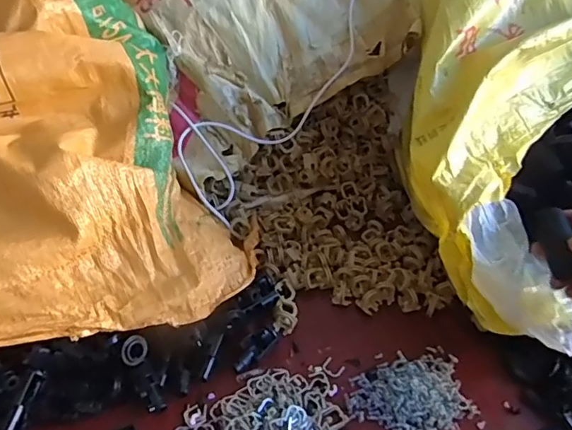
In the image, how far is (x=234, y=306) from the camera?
52.2 cm

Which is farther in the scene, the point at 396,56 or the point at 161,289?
the point at 396,56

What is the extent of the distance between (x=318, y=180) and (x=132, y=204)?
257 millimetres

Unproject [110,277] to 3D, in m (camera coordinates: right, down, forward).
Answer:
(-0.169, 0.059, 0.490)

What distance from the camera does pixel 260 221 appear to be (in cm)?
62.0

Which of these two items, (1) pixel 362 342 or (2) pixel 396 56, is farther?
(2) pixel 396 56

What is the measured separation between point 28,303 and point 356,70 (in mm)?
433

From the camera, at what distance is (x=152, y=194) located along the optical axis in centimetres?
51.6

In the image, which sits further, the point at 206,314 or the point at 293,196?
the point at 293,196

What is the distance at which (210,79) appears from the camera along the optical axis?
0.60m

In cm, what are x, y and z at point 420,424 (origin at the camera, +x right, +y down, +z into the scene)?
(12.1, 18.8, 46.6)

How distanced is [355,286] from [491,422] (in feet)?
0.61

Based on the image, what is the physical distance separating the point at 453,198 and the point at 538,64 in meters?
0.24

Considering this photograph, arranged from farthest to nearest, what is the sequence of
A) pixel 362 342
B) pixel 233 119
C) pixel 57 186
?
1. pixel 233 119
2. pixel 362 342
3. pixel 57 186

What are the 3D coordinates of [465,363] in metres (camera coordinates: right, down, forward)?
(0.177, 0.146, 0.511)

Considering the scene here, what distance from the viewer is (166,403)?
0.47 metres

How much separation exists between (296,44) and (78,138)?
0.909ft

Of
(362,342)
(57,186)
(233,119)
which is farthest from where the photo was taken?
(233,119)

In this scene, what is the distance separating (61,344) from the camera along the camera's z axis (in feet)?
1.52

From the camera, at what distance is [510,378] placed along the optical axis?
499 millimetres

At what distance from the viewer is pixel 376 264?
0.59 m

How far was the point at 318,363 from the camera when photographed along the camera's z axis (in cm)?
51.9

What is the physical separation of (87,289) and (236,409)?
177 millimetres
